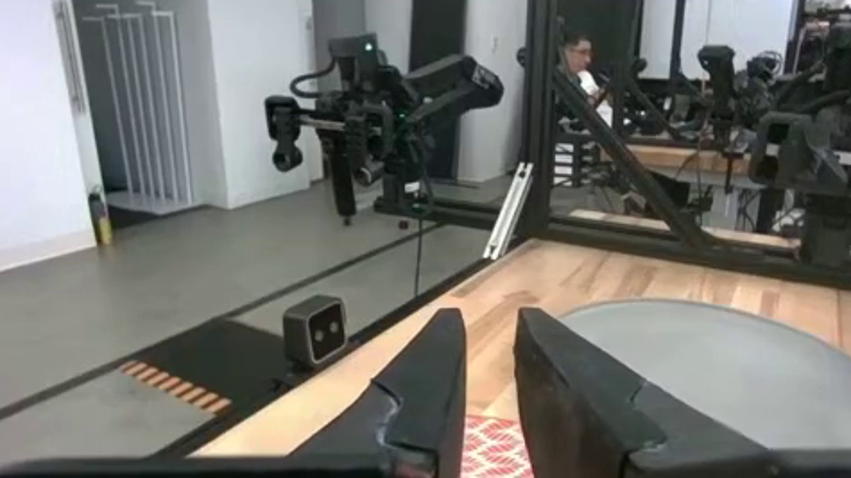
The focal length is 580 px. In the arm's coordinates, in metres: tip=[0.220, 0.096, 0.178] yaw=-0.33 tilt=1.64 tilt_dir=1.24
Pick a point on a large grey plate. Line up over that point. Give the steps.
Large grey plate: pixel (747, 367)
Going straight down, the gripper lands: below the picture
Gap right in the picture ≈ 0.237 m
Gap up in the picture ≈ 0.329 m
Picture right, in the arm's axes = (cos(yaw), sin(yaw)) = (cos(-0.33), sin(-0.33)) = (0.946, -0.324)
Picture up, in the arm's axes = (-sin(yaw), cos(yaw)) = (0.324, 0.946)
Move = gap right × picture right + gap up × picture up = 0.237 × (0.946, -0.324) + 0.329 × (0.324, 0.946) = (0.331, 0.234) m
Goal = tip + move = (0.220, 0.096) + (0.331, 0.234) = (0.551, 0.330) m
Distance to move = √(0.331² + 0.234²) = 0.405 m
Lined up before moving (within 0.02 m)? 0.405 ≥ 0.02, so no
